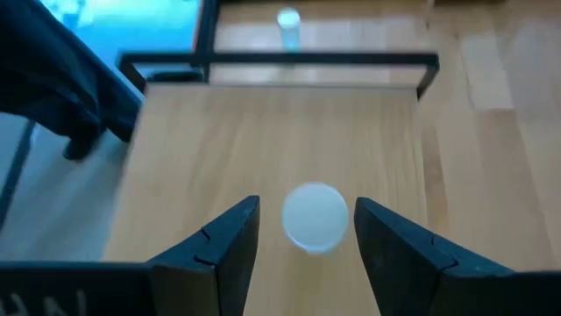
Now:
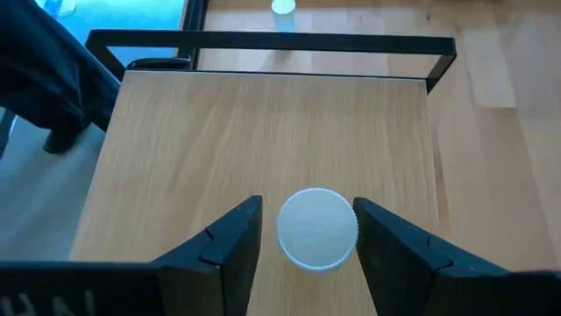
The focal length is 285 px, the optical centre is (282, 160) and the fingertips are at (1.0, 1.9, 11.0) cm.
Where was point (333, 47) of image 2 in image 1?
[331, 61]
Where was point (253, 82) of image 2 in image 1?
[262, 94]
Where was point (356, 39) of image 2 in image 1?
[350, 55]
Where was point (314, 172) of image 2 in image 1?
[314, 172]
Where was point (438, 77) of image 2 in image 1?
[425, 87]
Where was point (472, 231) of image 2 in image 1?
[470, 229]
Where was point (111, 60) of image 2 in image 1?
[135, 75]
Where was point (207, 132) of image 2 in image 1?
[221, 139]
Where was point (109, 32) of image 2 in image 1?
[138, 55]
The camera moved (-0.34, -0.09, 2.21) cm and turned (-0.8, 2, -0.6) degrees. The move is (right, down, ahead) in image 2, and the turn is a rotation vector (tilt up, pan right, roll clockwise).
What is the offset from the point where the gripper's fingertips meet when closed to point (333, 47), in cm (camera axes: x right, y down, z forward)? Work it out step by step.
In image 1: (331, 61)
Lens distortion: small
Corrected for the turn = (331, 61) rotated by (0.8, -2, 0.6) degrees = (322, 58)
Disparity in x = 322 - 333 = -11 px
Pixels from centre = 322 - 282 = 40 px
Depth = (focal length · move right - pixels from centre · move ahead) / disparity = (285 · (-0.34) - 40 · 2.21) / (-11) = (-96.9 - 88.4) / (-11) = -185.3 / (-11) = 16.8 cm
Right of the camera = (x - centre x) · depth / focal length = (333 - 282) · 16.8 / 285 = 3.0 cm
Down from the camera = (y - centre y) · depth / focal length = (47 - 160) · 16.8 / 285 = -6.7 cm
Offset = (right, down, depth) - fingertips = (3.0, -6.7, 16.8) - (1.0, 1.9, 11.0) = (2.0, -8.6, 5.8) cm
Between the fingers? no
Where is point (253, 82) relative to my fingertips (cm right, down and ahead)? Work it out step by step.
In image 1: (262, 94)
Lens distortion: small
Corrected for the turn = (262, 94) rotated by (0.8, -2, 0.6) degrees = (253, 89)
Disparity in y = 89 - 82 = 7 px, too small to triangulate
Estimated depth ≈ 19.0 cm
Right of the camera = (x - centre x) · depth / focal length = (253 - 282) · 19.0 / 285 = -1.9 cm
Down from the camera = (y - centre y) · depth / focal length = (82 - 160) · 19.0 / 285 = -5.2 cm
Offset = (right, down, depth) - fingertips = (-1.9, -5.2, 19.0) - (1.0, 1.9, 11.0) = (-2.9, -7.1, 8.0) cm
Between the fingers? no
